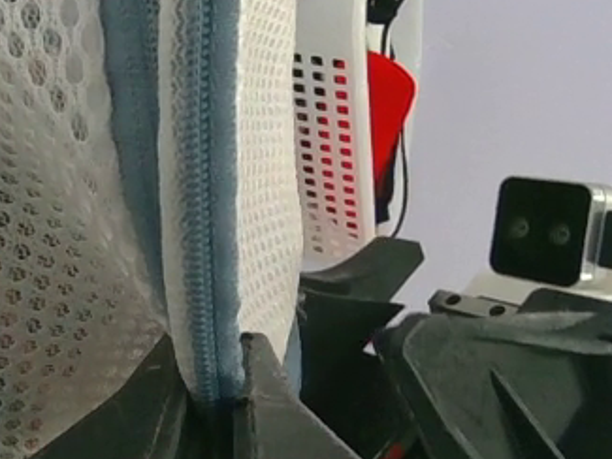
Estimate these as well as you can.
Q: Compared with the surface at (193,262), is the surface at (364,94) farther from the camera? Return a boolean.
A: True
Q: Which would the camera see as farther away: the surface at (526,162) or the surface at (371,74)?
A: surface at (526,162)
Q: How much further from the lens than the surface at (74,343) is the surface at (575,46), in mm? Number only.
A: 672
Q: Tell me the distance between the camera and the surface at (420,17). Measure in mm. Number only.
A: 795
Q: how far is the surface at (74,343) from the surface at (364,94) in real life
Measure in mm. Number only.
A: 363
